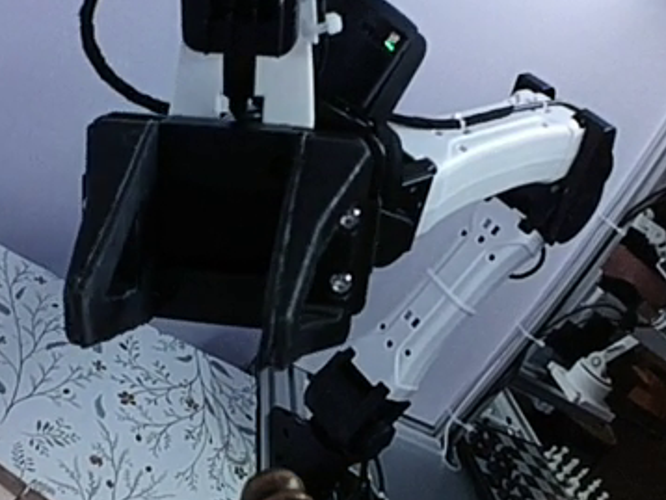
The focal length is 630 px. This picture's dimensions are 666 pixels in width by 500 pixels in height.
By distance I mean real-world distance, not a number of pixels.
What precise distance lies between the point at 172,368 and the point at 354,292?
0.501m

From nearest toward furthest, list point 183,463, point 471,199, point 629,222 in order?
point 471,199 < point 183,463 < point 629,222

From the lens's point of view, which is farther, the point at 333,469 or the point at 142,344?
the point at 142,344

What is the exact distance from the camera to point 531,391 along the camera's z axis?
4.197ft

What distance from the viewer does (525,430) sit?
108.9cm

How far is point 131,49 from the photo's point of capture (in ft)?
2.082

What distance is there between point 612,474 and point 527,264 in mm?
3289

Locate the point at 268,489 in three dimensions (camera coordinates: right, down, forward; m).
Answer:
(-0.010, 0.040, 0.100)

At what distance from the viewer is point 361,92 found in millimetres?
268

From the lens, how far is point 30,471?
0.428 m

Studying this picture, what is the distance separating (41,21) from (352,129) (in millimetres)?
510

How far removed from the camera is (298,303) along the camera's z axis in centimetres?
13.9

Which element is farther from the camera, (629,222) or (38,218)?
(629,222)

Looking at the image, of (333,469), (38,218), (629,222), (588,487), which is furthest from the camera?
(588,487)

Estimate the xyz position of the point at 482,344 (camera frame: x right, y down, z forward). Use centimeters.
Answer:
(20.2, 12.8, 83.5)

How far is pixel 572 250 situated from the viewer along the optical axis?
2.588ft

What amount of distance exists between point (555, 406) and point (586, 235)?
2.204 feet

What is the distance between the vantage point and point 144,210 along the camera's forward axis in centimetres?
18.1

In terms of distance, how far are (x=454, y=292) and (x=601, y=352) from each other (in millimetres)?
1028

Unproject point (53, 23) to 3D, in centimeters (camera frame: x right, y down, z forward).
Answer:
(-30.4, -24.6, 61.5)

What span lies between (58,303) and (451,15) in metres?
0.528

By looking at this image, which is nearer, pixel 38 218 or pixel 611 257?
pixel 38 218

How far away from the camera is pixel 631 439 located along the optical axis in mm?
3865
